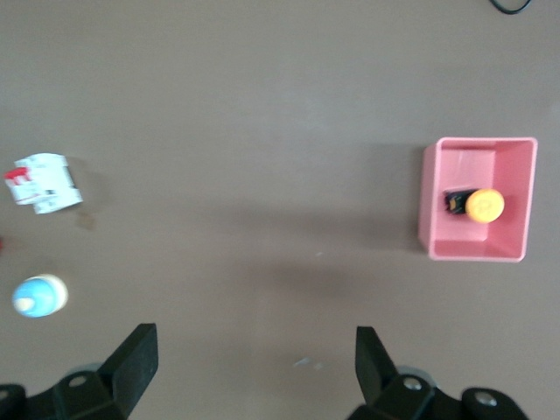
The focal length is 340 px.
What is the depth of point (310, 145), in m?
0.465
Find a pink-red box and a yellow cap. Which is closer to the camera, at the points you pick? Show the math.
Pink-red box: pixel (459, 164), depth ≈ 45.2 cm
Yellow cap: pixel (485, 203), depth ≈ 38.2 cm
Comparison: 38.2 < 45.2
Closer to the camera: yellow cap
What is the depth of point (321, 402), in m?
0.514
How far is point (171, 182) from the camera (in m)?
0.489
